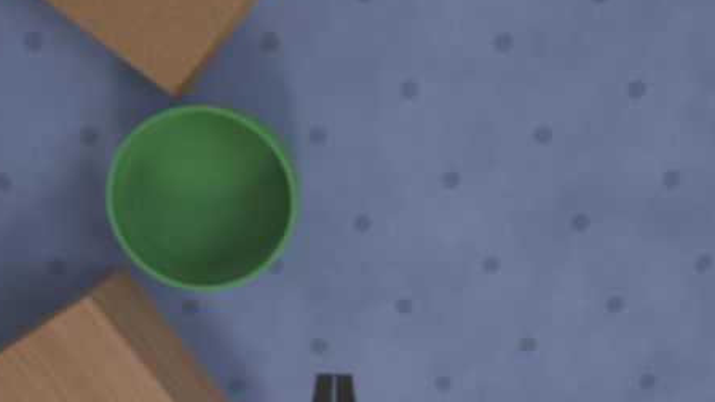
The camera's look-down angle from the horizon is 78°.
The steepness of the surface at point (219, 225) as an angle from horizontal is 0°.
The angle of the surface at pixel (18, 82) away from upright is 90°.
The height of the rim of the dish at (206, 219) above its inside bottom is 3.0 centimetres.
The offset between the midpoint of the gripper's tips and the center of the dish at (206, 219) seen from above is 8.0 centimetres.
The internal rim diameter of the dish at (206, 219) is 8.8 centimetres.
